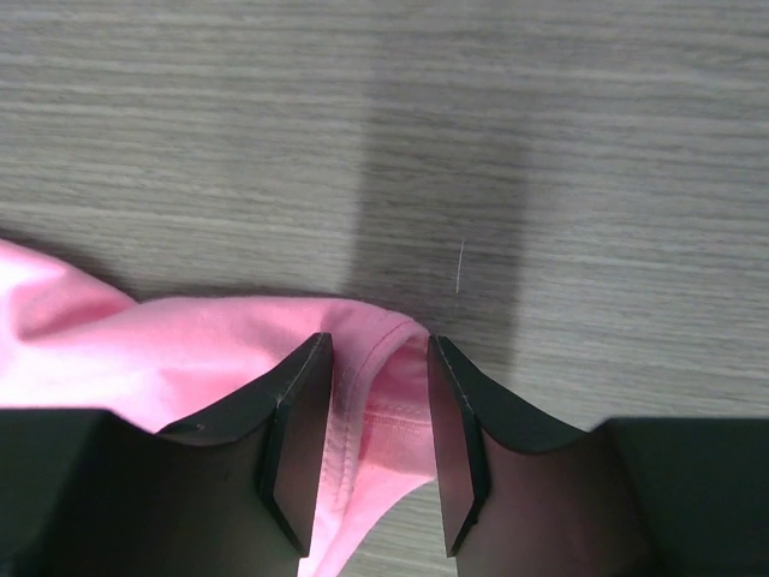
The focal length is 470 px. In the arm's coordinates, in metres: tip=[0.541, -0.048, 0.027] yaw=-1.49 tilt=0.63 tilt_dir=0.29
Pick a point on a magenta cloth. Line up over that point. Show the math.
Magenta cloth: at (153, 361)
Going straight down, the gripper lands at: (377, 344)
Error right in the image ≈ -0.073 m
Error up in the image ≈ -0.007 m
Image right, in the arm's axes = (cos(yaw), sin(yaw)) = (cos(-1.49), sin(-1.49)) = (0.081, -0.997)
Image up, in the arm's axes = (-sin(yaw), cos(yaw)) = (0.997, 0.081)
Move = error right × image right + error up × image up = -0.073 × (0.081, -0.997) + (-0.007) × (0.997, 0.081) = (-0.013, 0.072) m
Target = tip + move = (0.541, -0.048) + (-0.013, 0.072) = (0.528, 0.024) m
Distance to move = √((-0.013)² + 0.072²) = 0.073 m
Lined up to begin with (within 0.02 m)? 0.073 ≥ 0.02, so no
